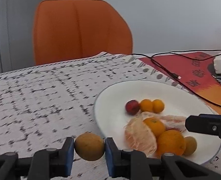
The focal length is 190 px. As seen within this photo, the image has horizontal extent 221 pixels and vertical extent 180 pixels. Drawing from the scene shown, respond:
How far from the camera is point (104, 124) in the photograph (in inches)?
9.60

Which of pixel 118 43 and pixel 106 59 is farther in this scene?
pixel 118 43

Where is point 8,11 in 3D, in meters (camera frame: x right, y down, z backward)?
(-0.816, -0.656, -1.274)

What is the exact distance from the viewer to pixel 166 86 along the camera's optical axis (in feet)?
1.162

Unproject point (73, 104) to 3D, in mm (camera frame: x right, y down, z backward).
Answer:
(-65, 25, -323)

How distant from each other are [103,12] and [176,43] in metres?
0.440

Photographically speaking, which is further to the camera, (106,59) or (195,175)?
(106,59)

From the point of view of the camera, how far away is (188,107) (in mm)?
325

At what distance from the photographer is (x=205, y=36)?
0.814 m

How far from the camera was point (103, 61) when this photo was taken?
51.3cm

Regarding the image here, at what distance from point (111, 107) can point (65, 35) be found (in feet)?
1.681

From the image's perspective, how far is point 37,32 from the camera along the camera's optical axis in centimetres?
59.3

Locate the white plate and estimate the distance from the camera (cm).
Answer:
[110, 103], 29.8 cm

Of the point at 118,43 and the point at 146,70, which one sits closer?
the point at 146,70

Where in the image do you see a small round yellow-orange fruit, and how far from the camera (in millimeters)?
(89, 147), 129 millimeters

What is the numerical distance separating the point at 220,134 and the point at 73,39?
69.5 centimetres

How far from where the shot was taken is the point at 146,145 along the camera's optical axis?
21.5 centimetres

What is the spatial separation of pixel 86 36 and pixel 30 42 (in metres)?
0.951

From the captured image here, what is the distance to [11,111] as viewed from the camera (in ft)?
0.925
